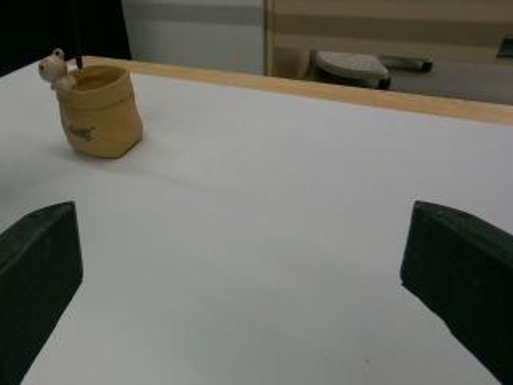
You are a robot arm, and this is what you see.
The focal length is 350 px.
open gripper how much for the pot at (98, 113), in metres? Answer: 0.077
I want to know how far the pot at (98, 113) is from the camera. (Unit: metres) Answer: 0.336
